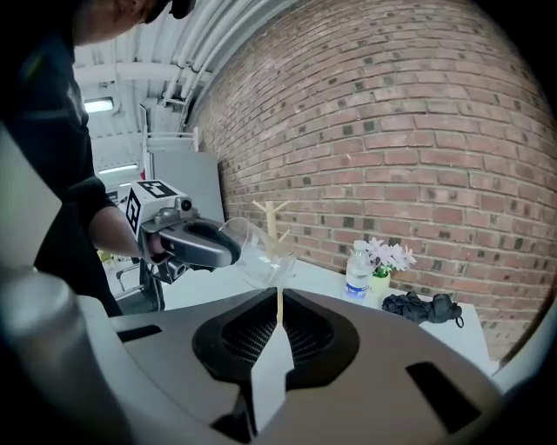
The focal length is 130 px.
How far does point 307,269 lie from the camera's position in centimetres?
60.5

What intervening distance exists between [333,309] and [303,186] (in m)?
0.580

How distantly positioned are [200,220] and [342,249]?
535 mm

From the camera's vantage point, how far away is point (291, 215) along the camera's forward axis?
0.686 meters

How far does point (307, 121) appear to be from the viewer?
49.4 cm

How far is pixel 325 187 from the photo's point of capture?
0.522m

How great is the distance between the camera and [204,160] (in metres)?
0.920

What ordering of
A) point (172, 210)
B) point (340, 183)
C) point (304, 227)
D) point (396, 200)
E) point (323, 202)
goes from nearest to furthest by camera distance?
point (172, 210) → point (396, 200) → point (340, 183) → point (323, 202) → point (304, 227)

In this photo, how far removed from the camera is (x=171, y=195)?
0.549 ft

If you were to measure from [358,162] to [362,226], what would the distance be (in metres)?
0.238

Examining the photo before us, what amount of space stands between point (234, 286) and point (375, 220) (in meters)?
0.614

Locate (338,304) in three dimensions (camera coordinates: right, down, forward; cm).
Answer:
(3.9, 5.3, 7.5)

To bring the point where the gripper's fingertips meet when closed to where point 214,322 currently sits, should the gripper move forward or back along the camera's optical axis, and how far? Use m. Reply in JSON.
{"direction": "back", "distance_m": 0.054}

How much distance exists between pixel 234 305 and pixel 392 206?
0.522m

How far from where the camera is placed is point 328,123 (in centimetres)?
43.8

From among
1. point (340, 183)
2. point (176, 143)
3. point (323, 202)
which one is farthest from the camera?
point (176, 143)

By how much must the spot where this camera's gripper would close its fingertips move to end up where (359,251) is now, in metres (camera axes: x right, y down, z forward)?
(0.211, 0.015, 0.195)

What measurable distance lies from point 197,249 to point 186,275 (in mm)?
644

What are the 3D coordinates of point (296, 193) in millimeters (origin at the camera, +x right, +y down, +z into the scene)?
(82, -156, 631)

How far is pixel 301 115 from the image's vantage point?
0.500 metres

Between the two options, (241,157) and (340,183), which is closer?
(340,183)

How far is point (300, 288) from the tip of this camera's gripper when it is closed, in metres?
0.432

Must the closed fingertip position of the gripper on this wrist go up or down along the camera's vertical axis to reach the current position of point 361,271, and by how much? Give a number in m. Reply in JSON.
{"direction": "down", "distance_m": 0.067}

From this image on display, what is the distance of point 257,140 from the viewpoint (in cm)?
72.4

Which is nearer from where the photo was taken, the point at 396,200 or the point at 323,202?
the point at 396,200

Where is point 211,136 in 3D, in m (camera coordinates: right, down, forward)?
(-0.701, -0.918, 1.129)
